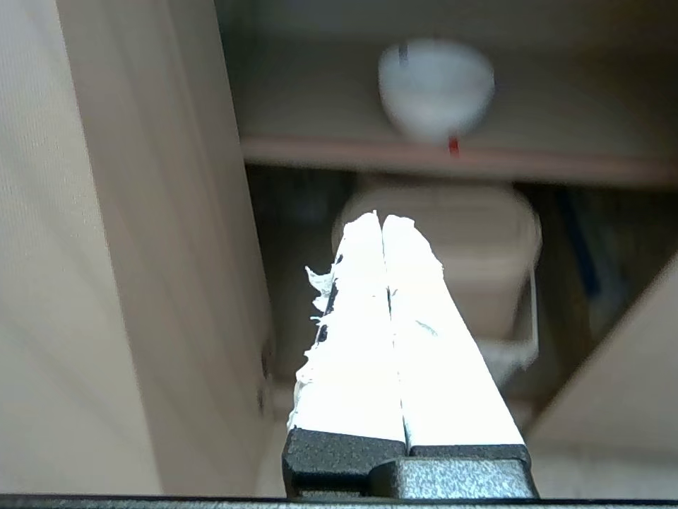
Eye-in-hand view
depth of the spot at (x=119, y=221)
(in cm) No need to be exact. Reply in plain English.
The distance between the lens and the spot at (x=119, y=221) is 26cm.

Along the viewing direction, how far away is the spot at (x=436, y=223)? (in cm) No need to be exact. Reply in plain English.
The spot at (x=436, y=223) lies at roughly 54cm from the camera.

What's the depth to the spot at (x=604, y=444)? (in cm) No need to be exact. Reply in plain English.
The spot at (x=604, y=444) is at a depth of 68cm.

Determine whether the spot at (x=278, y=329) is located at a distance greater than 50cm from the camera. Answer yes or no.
Yes

